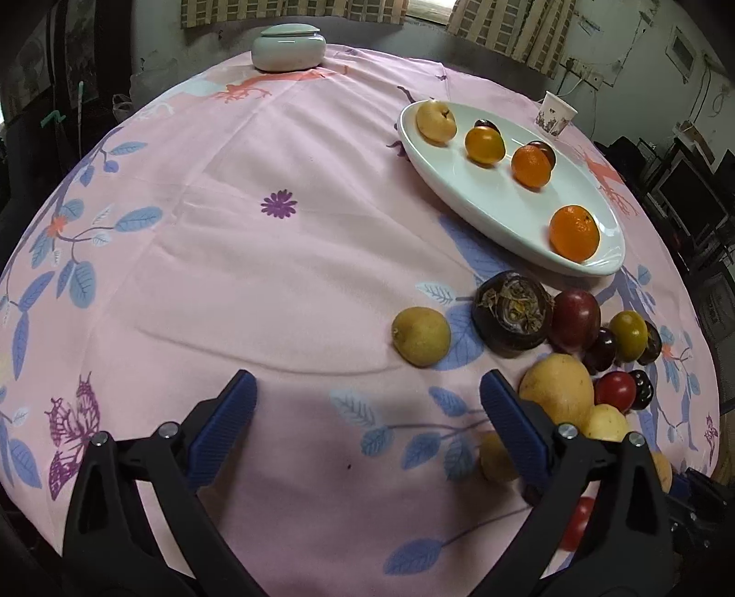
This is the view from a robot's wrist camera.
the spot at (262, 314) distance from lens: 5 inches
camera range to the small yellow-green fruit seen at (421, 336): 5 inches
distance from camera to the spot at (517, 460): 3 inches
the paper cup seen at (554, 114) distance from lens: 14 inches
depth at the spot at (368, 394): 5 inches
